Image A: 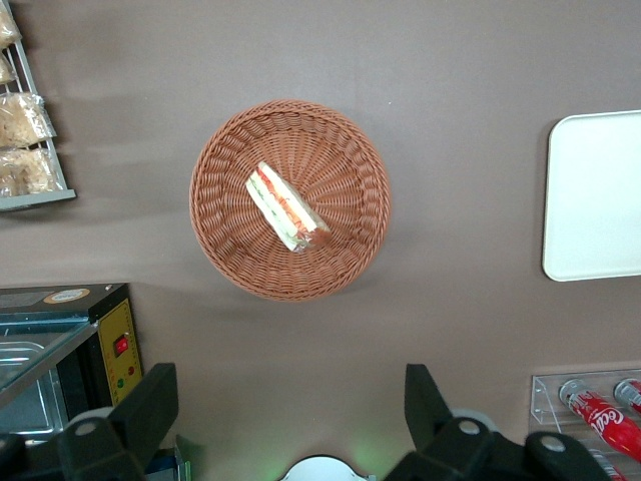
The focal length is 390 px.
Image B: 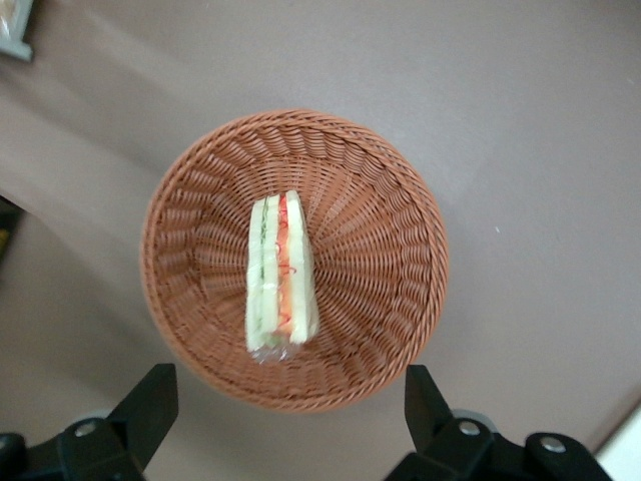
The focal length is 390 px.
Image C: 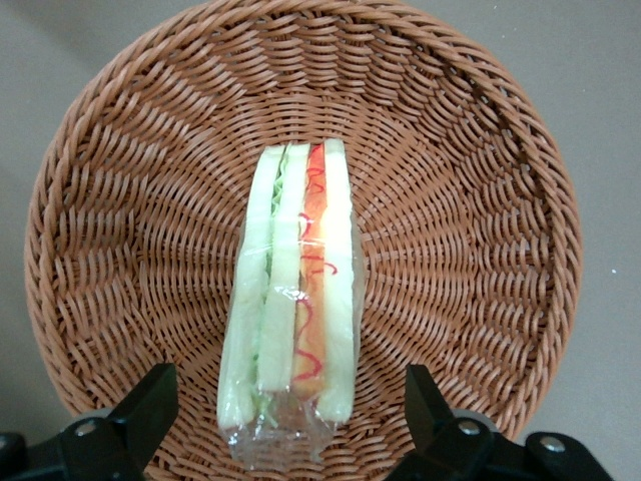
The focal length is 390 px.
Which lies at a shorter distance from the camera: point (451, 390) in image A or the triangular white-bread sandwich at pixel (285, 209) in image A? The triangular white-bread sandwich at pixel (285, 209) in image A.
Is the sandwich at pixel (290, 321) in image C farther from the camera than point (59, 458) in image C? Yep.
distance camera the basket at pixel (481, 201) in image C 23.9 centimetres.
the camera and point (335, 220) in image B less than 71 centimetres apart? Yep.
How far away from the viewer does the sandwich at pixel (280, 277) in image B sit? 32.5 centimetres.
